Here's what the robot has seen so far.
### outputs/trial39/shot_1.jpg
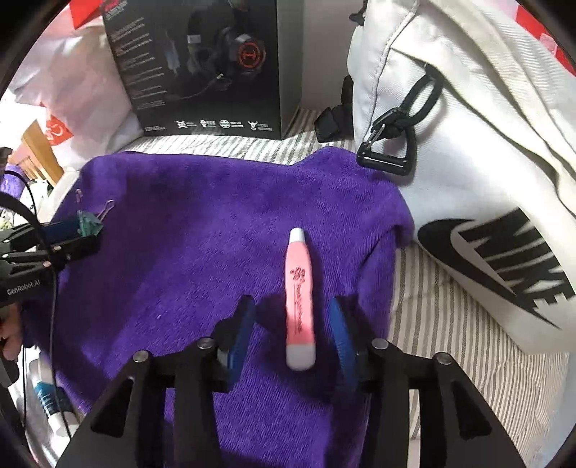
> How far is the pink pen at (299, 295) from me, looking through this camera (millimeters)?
125 millimetres
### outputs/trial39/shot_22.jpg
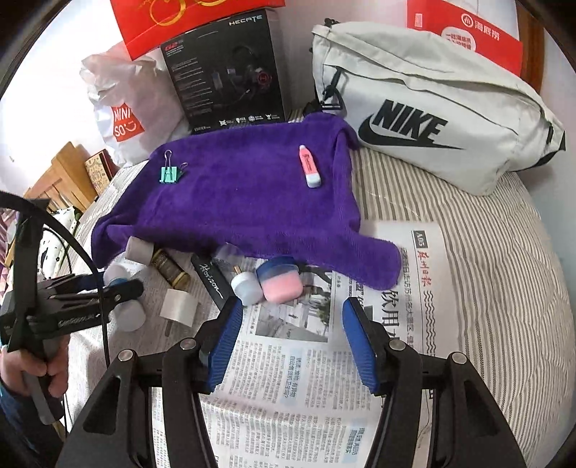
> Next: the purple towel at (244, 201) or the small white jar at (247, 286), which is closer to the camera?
The small white jar
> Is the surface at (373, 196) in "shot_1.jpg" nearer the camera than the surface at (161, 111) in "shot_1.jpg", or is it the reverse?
The surface at (373, 196) in "shot_1.jpg"
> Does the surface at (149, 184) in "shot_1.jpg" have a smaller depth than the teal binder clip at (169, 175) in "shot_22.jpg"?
Yes
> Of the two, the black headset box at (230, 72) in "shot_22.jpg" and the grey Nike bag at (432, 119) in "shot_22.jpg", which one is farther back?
The black headset box
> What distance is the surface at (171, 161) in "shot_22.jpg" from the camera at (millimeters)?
339 millimetres
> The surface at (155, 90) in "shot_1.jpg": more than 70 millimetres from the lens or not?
Yes
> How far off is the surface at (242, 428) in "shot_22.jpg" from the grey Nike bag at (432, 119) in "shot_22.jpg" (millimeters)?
358 millimetres
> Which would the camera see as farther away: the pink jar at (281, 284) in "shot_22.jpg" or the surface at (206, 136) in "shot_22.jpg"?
The surface at (206, 136) in "shot_22.jpg"
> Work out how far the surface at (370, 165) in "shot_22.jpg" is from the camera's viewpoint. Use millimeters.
276 millimetres
